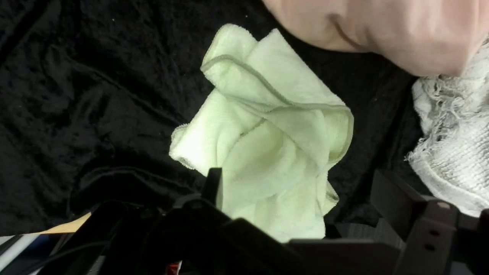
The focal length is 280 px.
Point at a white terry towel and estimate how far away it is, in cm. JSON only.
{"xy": [267, 131], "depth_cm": 26.9}
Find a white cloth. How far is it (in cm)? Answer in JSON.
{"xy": [449, 157], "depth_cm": 29.2}
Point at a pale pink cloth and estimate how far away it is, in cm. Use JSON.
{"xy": [426, 33], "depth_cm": 20.7}
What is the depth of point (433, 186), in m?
0.298
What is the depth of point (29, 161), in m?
0.303
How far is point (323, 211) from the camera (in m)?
0.325
